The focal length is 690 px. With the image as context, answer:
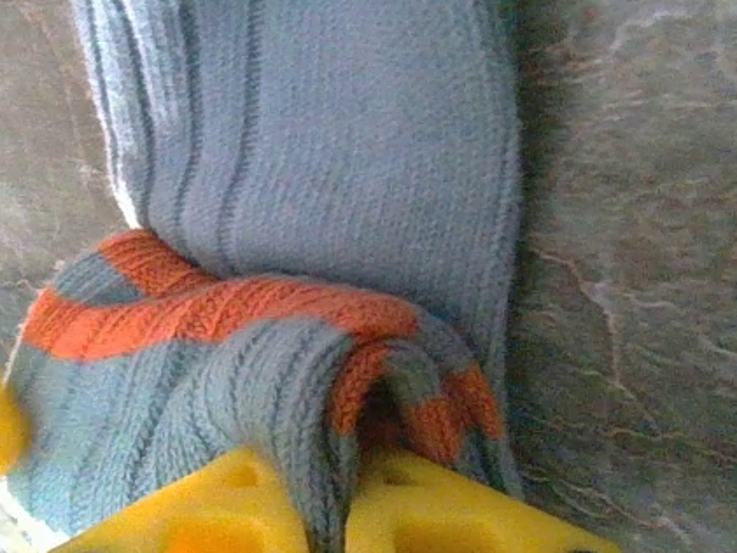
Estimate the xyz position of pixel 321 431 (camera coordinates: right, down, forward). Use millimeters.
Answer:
(-5, 16, 74)

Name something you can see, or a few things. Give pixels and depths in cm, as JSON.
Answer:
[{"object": "grey-blue sock", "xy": [310, 156], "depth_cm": 9.5}]

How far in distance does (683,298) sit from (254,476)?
5.4 centimetres

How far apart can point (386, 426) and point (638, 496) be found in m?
0.038

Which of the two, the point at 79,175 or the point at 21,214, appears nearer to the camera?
the point at 79,175

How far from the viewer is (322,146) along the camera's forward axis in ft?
0.308

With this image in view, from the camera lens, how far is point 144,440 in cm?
9.5

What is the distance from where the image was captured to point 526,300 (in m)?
0.095

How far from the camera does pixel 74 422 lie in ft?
0.351

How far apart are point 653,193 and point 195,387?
6.1 cm

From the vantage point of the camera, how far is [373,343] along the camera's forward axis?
0.258 feet

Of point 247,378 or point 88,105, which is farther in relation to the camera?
point 88,105

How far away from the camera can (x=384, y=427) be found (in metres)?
0.084

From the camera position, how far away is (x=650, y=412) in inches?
3.55

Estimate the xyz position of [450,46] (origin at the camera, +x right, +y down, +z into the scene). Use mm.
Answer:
(10, -27, 80)

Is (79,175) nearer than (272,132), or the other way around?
(272,132)

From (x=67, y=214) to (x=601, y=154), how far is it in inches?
5.31

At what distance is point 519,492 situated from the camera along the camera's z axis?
0.096 m
